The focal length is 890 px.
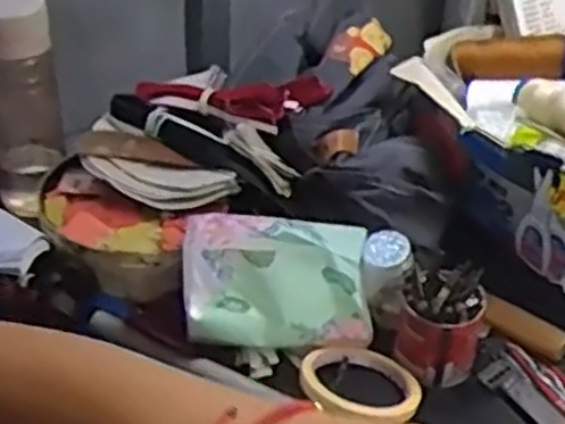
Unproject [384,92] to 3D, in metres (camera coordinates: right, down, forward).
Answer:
(0.092, -0.108, 0.804)

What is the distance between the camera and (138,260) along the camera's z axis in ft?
2.538

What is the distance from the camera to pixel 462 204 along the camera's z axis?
778 millimetres

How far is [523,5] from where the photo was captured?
79.9 centimetres

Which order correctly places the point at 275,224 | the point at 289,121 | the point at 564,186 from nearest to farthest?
the point at 564,186 → the point at 275,224 → the point at 289,121

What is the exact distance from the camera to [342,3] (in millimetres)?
945

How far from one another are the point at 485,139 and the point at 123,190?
342 mm

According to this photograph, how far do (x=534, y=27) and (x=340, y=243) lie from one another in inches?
11.11

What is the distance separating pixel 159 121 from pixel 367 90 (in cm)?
20.1

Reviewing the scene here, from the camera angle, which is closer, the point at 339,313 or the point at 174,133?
the point at 339,313

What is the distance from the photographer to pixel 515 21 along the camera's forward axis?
0.807 m

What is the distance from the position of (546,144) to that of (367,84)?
0.208m

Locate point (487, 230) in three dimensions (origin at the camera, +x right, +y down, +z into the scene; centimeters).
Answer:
(18.2, 1.6, 78.8)

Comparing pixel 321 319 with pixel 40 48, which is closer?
pixel 321 319

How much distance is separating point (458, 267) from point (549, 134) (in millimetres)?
123

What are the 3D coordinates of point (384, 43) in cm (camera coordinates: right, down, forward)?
(10.3, -16.9, 90.0)

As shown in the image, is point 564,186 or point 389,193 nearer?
point 564,186

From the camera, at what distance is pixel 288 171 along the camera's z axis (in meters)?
0.783

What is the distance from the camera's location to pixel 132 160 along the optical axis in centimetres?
82.5

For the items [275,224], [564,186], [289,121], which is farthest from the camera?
[289,121]

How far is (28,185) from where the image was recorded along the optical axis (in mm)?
908

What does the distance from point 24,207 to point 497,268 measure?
476mm

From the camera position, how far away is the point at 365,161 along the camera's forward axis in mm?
756
